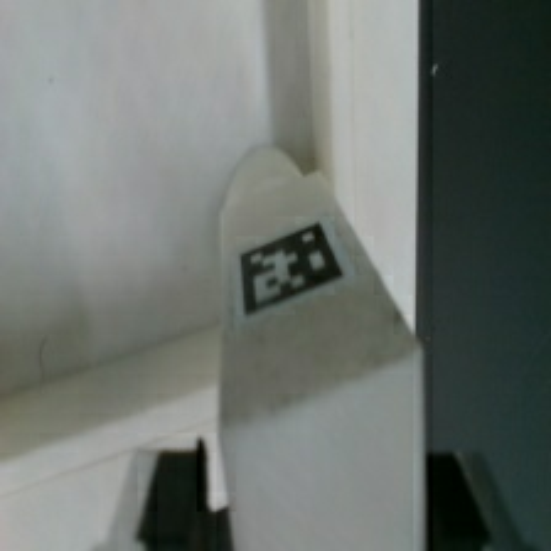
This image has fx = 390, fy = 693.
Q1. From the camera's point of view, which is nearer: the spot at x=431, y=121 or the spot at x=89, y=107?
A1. spot at x=89, y=107

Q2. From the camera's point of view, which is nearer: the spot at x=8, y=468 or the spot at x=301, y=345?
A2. spot at x=301, y=345

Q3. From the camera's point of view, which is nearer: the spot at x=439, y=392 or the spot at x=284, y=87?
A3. spot at x=284, y=87

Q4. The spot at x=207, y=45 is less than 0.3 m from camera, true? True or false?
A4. True

